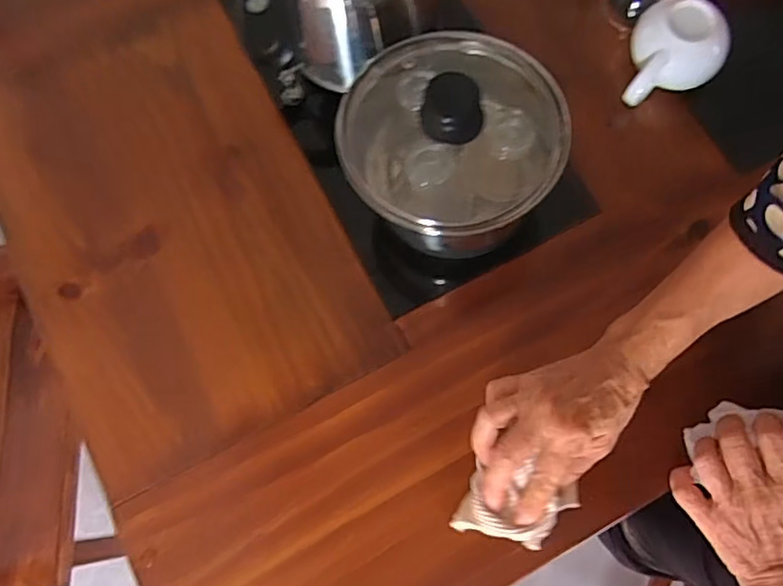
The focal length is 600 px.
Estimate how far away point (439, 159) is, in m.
0.396
